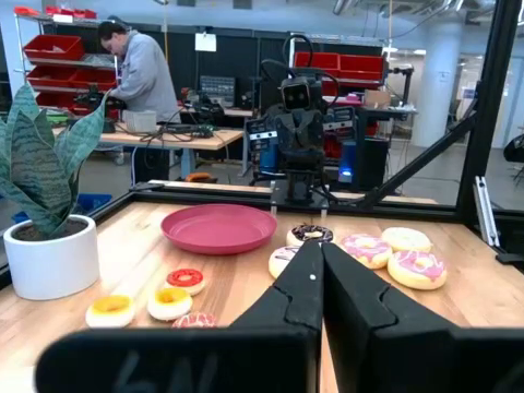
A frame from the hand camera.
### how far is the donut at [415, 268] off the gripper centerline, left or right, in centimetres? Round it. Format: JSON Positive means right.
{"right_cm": 17}

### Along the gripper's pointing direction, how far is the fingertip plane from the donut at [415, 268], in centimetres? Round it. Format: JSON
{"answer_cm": 34}

